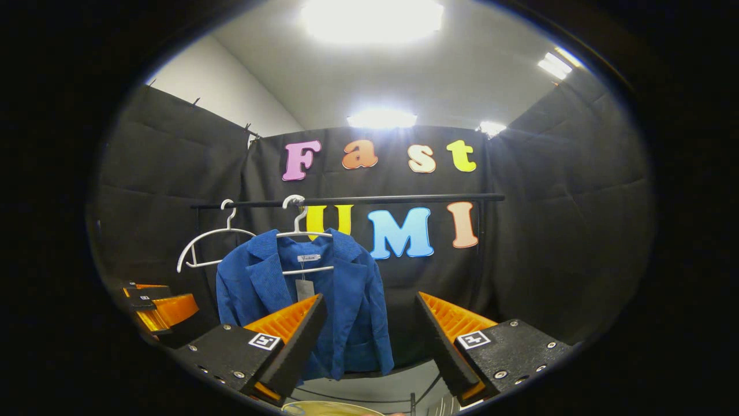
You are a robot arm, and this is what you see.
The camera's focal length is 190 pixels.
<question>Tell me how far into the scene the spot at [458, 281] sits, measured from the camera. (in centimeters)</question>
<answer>about 91.3 centimeters</answer>
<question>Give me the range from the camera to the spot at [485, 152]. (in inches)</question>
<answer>about 42.3 inches</answer>
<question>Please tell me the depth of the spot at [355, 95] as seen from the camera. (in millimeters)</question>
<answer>about 2231 millimeters</answer>
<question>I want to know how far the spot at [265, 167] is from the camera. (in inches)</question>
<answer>about 47.2 inches</answer>
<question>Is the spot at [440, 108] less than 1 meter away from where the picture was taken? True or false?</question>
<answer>false</answer>
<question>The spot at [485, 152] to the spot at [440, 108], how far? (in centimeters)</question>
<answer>about 198.1 centimeters</answer>
